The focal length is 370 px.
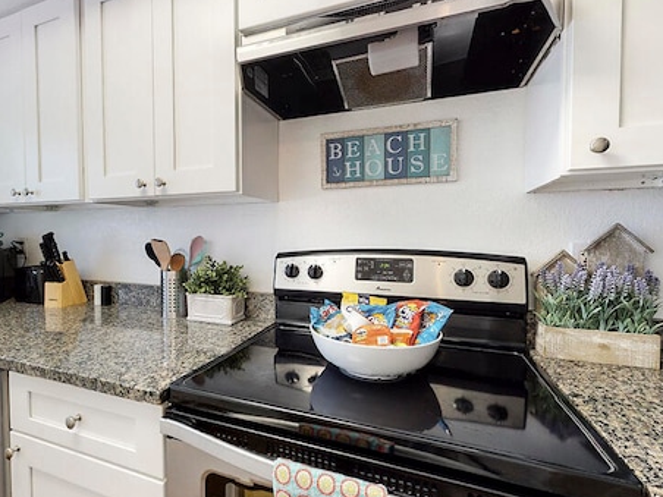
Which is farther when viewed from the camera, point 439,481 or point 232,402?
point 232,402

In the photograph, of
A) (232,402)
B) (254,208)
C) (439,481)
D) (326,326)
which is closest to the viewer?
(439,481)

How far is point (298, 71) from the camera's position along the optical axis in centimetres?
108

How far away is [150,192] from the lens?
1200 millimetres

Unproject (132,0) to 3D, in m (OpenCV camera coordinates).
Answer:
(-0.70, -0.87, 1.19)

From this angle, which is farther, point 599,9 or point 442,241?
point 442,241

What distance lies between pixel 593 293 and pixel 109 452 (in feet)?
4.18

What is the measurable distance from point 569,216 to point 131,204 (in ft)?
5.16

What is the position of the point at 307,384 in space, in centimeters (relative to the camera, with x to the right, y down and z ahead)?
(-6, 31, 86)

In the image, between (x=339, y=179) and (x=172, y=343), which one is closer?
(x=172, y=343)

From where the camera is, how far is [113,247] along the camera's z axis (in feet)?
5.42

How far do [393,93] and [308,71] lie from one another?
293mm

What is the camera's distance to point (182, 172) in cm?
116

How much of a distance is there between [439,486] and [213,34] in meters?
1.26

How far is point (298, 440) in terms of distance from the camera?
0.68 meters

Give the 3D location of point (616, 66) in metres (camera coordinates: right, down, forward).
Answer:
(0.56, -0.36, 0.82)

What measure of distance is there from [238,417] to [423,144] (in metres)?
1.00

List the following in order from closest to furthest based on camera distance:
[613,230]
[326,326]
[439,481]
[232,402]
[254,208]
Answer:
1. [439,481]
2. [232,402]
3. [326,326]
4. [613,230]
5. [254,208]

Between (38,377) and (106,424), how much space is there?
0.24 metres

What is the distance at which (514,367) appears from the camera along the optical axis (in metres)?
1.04

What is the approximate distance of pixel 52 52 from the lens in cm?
130

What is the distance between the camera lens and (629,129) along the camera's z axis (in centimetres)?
83

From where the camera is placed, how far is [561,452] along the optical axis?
640 mm
